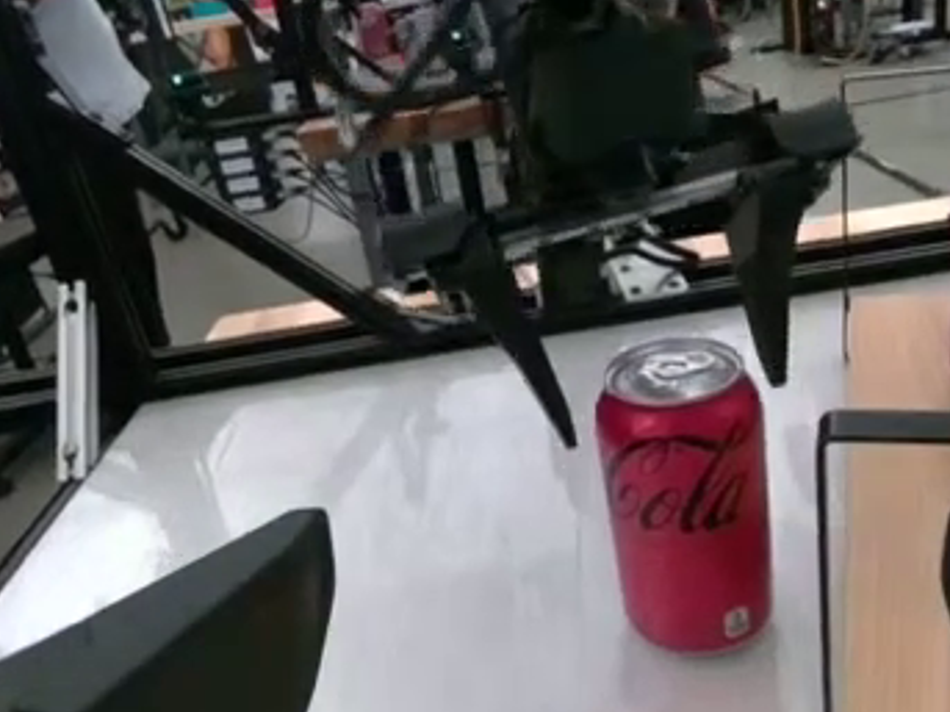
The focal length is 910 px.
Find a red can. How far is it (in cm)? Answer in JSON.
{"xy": [679, 408], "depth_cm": 32.7}
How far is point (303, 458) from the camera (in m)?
0.605
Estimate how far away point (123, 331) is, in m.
0.692
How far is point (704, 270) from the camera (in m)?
0.738
